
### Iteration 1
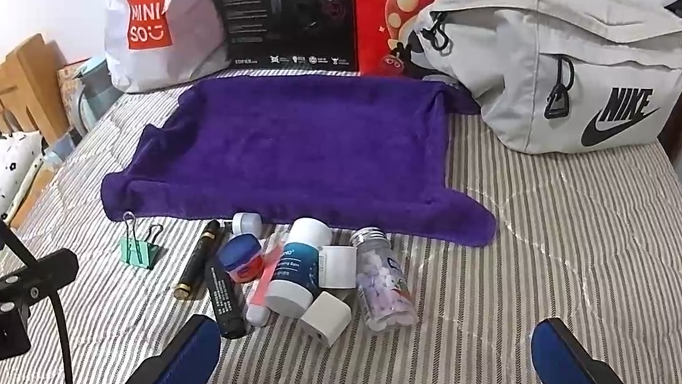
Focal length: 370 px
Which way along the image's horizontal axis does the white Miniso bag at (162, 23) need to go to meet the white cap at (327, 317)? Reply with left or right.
right
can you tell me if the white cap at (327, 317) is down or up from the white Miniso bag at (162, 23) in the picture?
down
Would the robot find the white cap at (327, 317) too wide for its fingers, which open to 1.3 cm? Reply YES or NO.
YES
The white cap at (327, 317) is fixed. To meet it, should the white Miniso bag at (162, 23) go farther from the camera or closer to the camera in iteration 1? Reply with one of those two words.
closer

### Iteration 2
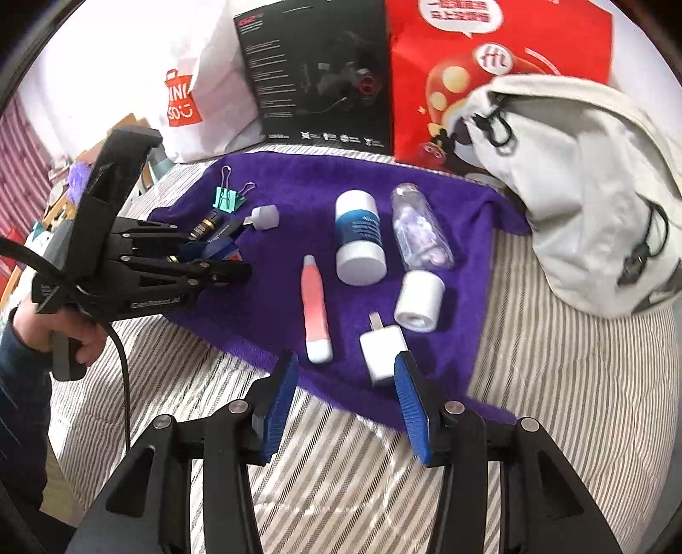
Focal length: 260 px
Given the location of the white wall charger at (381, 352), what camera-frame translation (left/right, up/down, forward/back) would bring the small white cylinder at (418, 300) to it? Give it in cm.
left 2.5 cm; down 2.9 cm; back 1.4 cm
